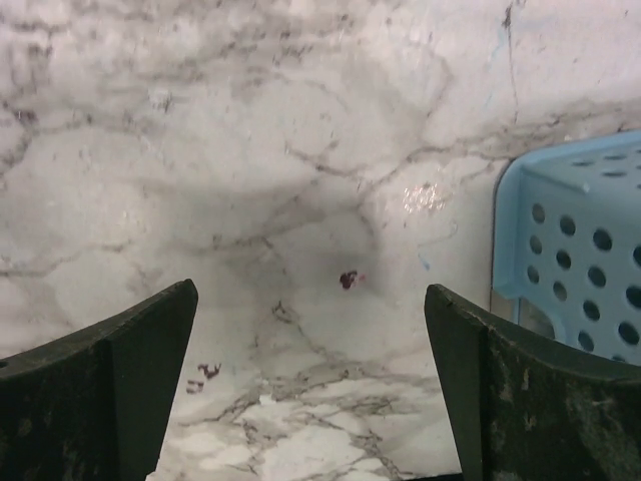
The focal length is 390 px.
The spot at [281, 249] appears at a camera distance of 6.6 inches.
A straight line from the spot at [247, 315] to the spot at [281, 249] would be 1.4 inches long.
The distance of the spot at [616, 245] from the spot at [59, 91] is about 7.7 inches.
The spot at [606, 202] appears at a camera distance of 5.2 inches.
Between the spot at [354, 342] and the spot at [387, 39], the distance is 5.3 inches.
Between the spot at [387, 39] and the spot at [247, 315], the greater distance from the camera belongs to the spot at [247, 315].
